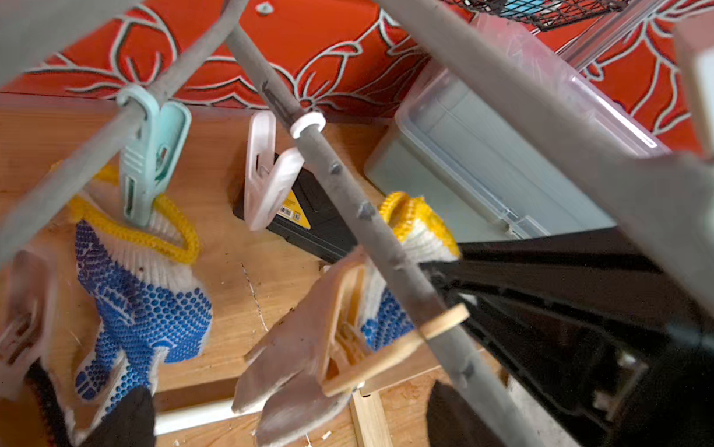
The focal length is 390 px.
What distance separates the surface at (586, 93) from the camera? 51.6 cm
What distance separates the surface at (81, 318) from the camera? 29.9 cm
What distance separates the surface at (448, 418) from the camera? 9.2 cm
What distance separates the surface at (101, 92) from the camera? 39.6 cm
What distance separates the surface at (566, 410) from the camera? 16.5 cm
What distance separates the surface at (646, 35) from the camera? 66.8 cm
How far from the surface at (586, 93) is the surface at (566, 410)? 45.5 cm
